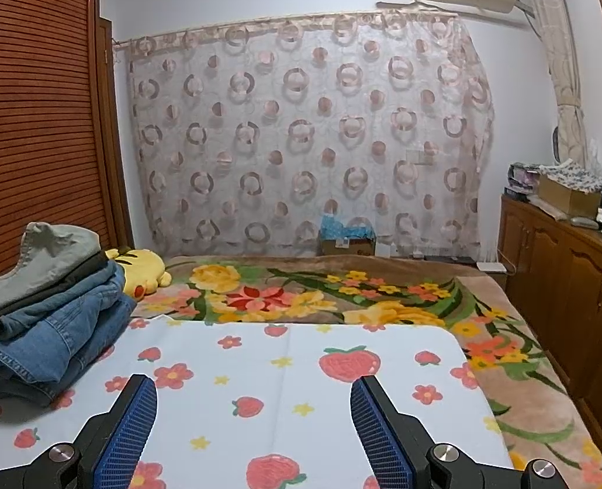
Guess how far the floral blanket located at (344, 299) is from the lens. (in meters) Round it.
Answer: About 1.26 m
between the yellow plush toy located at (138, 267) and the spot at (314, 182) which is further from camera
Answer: The spot at (314, 182)
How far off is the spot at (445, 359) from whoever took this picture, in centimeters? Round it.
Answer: About 45 cm
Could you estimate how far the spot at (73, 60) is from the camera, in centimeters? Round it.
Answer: About 107 cm
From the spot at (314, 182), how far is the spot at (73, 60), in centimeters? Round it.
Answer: About 150 cm
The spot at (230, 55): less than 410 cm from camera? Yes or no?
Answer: Yes
